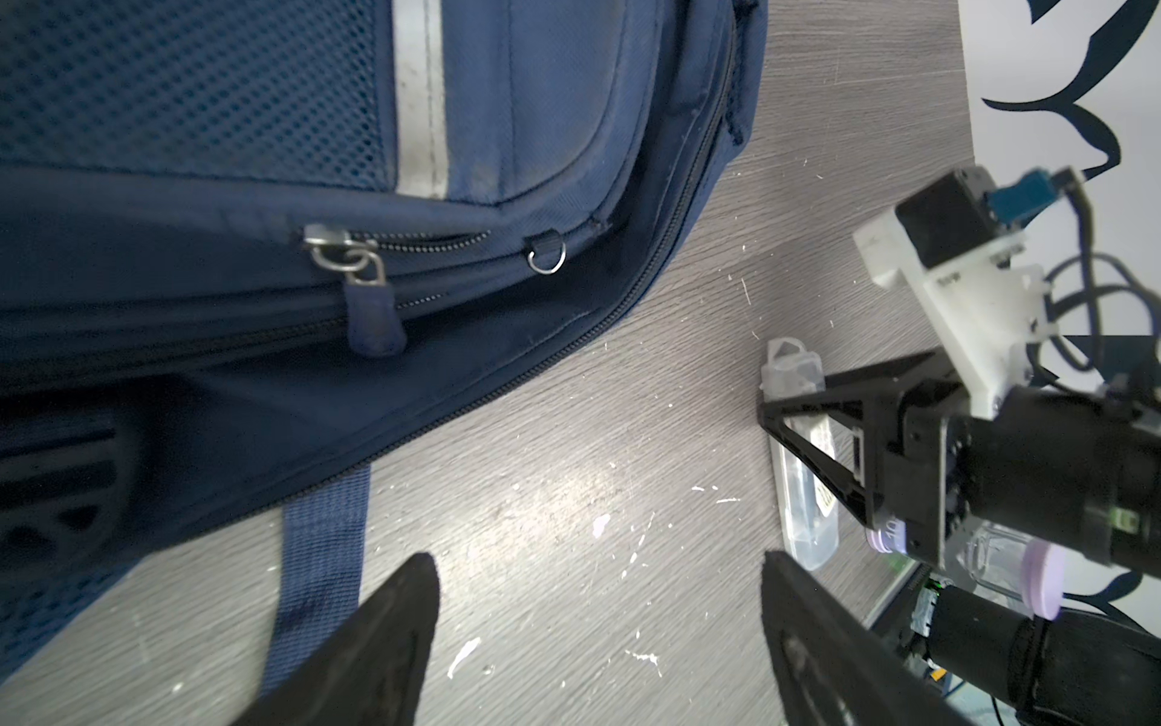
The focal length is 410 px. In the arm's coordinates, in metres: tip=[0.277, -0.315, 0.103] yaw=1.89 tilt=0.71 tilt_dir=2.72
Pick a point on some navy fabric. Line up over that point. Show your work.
Navy fabric: at (324, 518)
Spot straight below the gripper: (482, 485)
Offset right in the picture ≈ -0.056 m
Offset up in the picture ≈ -0.003 m
Picture right, in the arm's axes = (cos(yaw), sin(yaw)) = (cos(1.89), sin(1.89)) = (-0.314, 0.949)
Picture up, in the arm's axes = (-sin(yaw), cos(yaw)) = (-0.949, -0.314)
Move = offset right × picture right + offset up × picture up = -0.056 × (-0.314, 0.949) + (-0.003) × (-0.949, -0.314) = (0.020, -0.052) m
Target = tip + move = (0.277, -0.315) + (0.020, -0.052) = (0.297, -0.367) m
Distance to move = √(0.020² + (-0.052)²) = 0.056 m
Lined up already (within 0.02 m)? 0.056 ≥ 0.02, so no
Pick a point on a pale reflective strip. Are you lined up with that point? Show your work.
Pale reflective strip: at (417, 175)
Spot straight below the gripper: (482, 485)
Offset right in the picture ≈ -0.035 m
Offset up in the picture ≈ 0.089 m
Picture right, in the arm's axes = (cos(yaw), sin(yaw)) = (cos(1.89), sin(1.89)) = (-0.314, 0.949)
Picture up, in the arm's axes = (-sin(yaw), cos(yaw)) = (-0.949, -0.314)
Move = offset right × picture right + offset up × picture up = -0.035 × (-0.314, 0.949) + 0.089 × (-0.949, -0.314) = (-0.073, -0.061) m
Target = tip + move = (0.277, -0.315) + (-0.073, -0.061) = (0.204, -0.376) m
Distance to move = √((-0.073)² + (-0.061)²) = 0.095 m
Lined up (within 0.02 m)? 0.095 ≥ 0.02, so no
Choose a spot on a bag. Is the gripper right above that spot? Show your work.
Bag: at (336, 207)
Spot straight below the gripper: (482, 485)
Offset right in the picture ≈ -0.051 m
Offset up in the picture ≈ 0.079 m
Picture right, in the arm's axes = (cos(yaw), sin(yaw)) = (cos(1.89), sin(1.89)) = (-0.314, 0.949)
Picture up, in the arm's axes = (-sin(yaw), cos(yaw)) = (-0.949, -0.314)
Move = offset right × picture right + offset up × picture up = -0.051 × (-0.314, 0.949) + 0.079 × (-0.949, -0.314) = (-0.059, -0.073) m
Target = tip + move = (0.277, -0.315) + (-0.059, -0.073) = (0.218, -0.388) m
Distance to move = √((-0.059)² + (-0.073)²) = 0.094 m
Lined up (within 0.02 m)? 0.094 ≥ 0.02, so no
